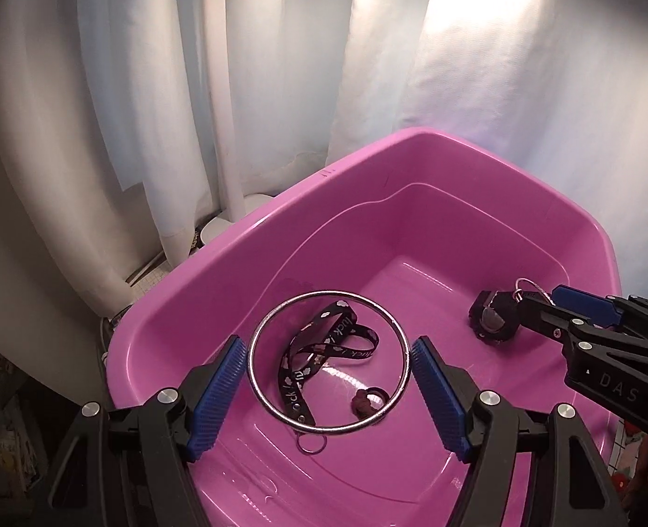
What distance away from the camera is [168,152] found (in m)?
0.246

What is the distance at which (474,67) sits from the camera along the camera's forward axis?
0.632 feet

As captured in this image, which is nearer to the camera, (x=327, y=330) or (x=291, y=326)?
(x=291, y=326)

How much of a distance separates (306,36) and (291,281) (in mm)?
327

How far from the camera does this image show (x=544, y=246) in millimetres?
241

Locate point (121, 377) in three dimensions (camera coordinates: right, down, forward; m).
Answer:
(-0.090, 0.050, 0.096)

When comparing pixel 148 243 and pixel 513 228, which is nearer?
pixel 513 228

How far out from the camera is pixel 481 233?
0.958 feet

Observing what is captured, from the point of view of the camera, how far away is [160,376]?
0.122m

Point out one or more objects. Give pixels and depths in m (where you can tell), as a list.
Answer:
- large plain silver bangle (258, 340)
- small dark ring (368, 399)
- pink plastic tub (423, 149): 0.272 m
- black printed lanyard (329, 350): 0.278 m

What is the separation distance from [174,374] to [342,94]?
0.330 meters

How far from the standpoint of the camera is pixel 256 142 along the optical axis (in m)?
0.351

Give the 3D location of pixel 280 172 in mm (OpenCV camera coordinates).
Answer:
(-67, -141, 427)

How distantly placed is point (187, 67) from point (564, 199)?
0.423 meters

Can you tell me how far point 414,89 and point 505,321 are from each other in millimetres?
274

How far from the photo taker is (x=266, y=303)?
0.662 ft

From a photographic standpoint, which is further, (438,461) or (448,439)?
(438,461)

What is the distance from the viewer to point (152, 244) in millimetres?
365
